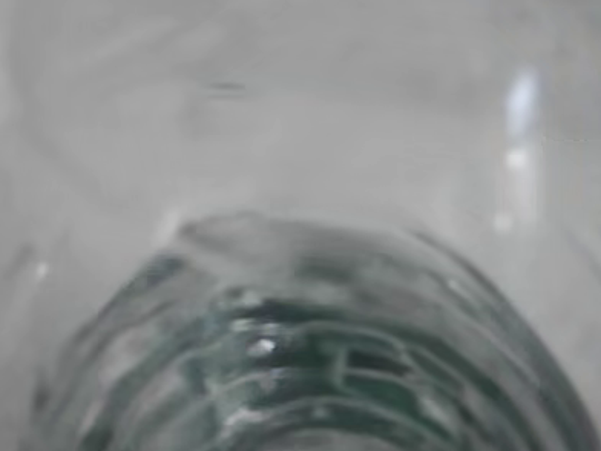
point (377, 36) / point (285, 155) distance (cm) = 12.6
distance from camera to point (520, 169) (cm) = 31.3
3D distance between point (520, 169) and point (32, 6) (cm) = 25.8
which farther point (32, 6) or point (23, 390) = point (32, 6)
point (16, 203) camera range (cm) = 26.7
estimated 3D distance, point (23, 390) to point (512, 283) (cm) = 15.9
